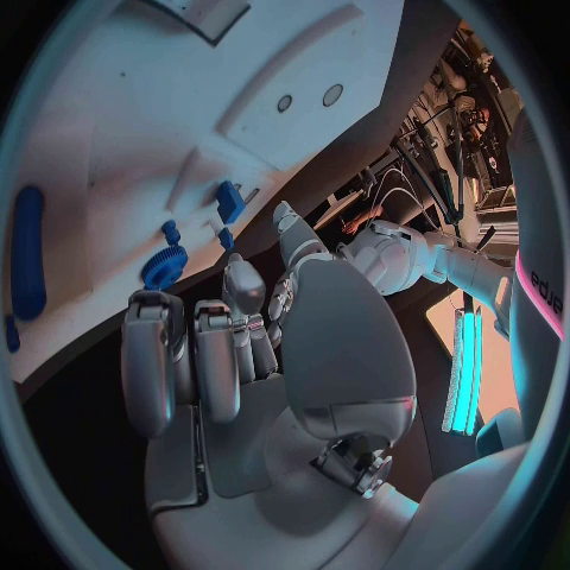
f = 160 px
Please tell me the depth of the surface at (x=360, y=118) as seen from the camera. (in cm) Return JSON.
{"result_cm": 15.6}
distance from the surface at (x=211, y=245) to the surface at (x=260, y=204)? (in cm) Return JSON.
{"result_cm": 9.2}
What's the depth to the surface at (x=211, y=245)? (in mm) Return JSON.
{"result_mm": 238}
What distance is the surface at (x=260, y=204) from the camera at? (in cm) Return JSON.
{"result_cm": 23.5}
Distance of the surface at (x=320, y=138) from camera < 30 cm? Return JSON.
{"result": true}
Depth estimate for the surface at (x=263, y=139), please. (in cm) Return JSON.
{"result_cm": 10.4}
